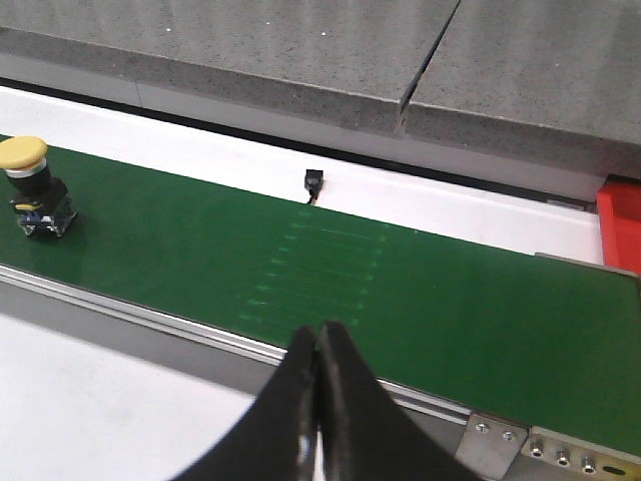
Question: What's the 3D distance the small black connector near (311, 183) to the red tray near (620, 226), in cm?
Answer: 32.7 cm

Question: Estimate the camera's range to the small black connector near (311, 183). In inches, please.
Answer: Around 21.8 in.

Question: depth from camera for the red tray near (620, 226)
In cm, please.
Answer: Depth: 51.8 cm.

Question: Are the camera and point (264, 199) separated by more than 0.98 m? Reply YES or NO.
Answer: NO

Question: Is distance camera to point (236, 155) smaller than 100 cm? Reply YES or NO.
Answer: YES

